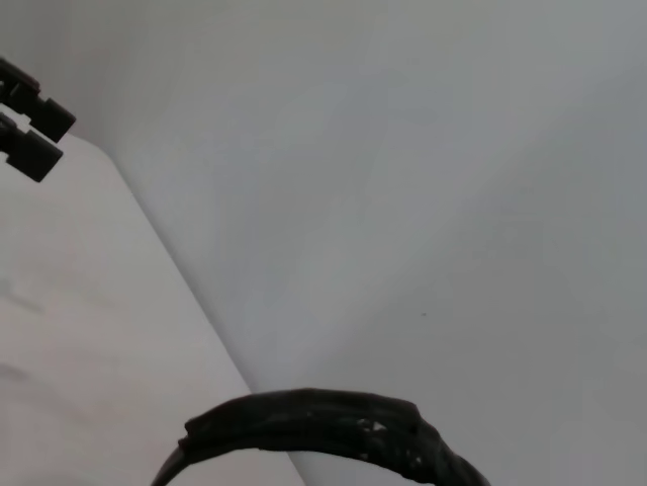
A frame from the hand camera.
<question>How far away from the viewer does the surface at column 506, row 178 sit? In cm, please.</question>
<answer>Maybe 45.1 centimetres.</answer>
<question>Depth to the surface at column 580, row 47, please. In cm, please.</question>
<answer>Looks like 43.5 centimetres.</answer>
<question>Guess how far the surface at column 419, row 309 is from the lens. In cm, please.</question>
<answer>Roughly 47.3 centimetres from the viewpoint.</answer>
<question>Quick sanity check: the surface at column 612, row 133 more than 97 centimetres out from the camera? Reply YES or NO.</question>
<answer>NO</answer>
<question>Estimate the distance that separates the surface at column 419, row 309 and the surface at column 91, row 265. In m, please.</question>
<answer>approx 0.280 metres</answer>
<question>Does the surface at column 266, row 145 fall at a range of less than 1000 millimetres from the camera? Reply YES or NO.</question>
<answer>YES</answer>
